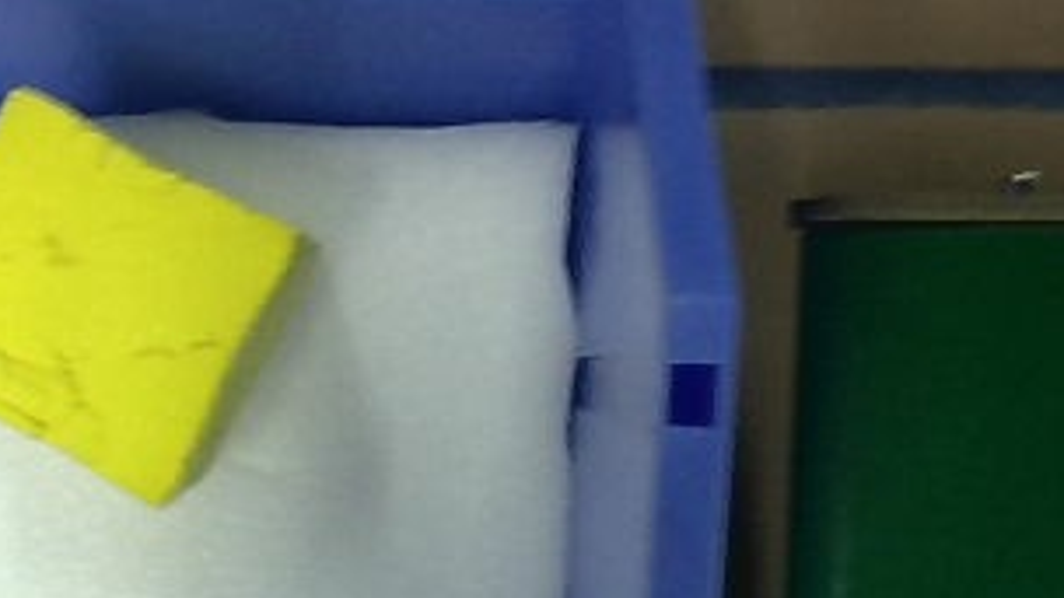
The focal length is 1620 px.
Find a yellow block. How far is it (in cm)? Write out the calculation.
Position in the image: (89, 299)
Edge pixels: (25, 429), (156, 170)
Span in the image = sqrt((156 - 25)**2 + (429 - 170)**2) = 290 px
Real span ~ 5.8 cm
Depth = focal length * real span / span in the image = 1620 * 5.8 / 290 = 32.4 cm
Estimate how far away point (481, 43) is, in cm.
32.5
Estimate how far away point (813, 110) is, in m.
0.384
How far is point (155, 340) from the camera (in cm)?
32.0
